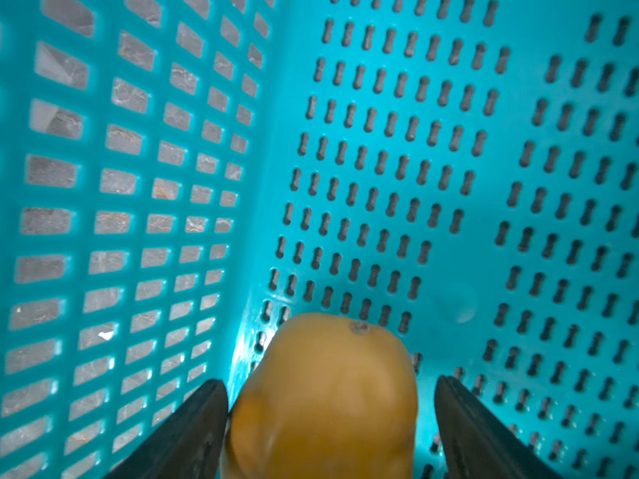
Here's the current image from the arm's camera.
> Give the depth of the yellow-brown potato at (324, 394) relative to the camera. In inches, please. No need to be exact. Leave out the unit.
3
